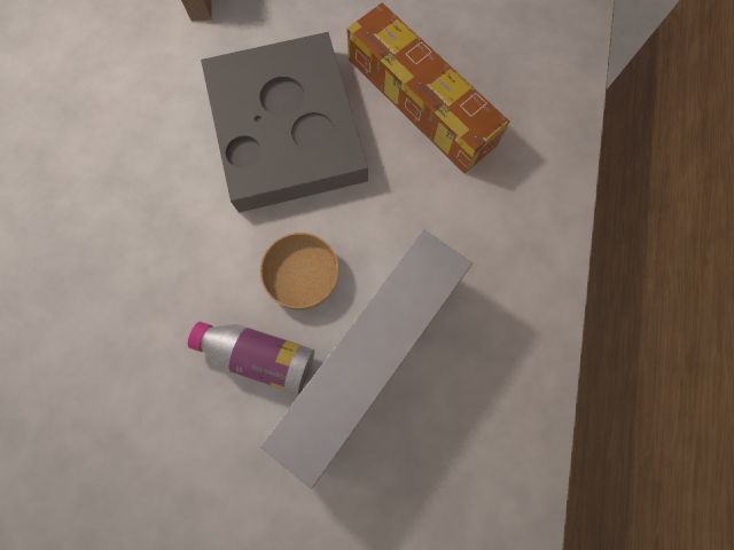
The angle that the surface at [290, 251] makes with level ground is 0 deg.
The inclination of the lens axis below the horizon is 76 deg.
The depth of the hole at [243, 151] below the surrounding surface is 0.3 inches.
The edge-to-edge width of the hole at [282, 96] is 2.1 inches.
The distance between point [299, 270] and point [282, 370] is 4.8 inches.
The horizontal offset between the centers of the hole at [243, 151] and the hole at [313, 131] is 3.3 inches.
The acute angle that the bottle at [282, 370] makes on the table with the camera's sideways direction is 18 deg.
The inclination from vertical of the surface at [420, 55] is 90 deg.
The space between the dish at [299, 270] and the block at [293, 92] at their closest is 2.0 inches.
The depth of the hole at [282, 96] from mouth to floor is 0.3 inches.
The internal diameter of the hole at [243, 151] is 1.6 inches.
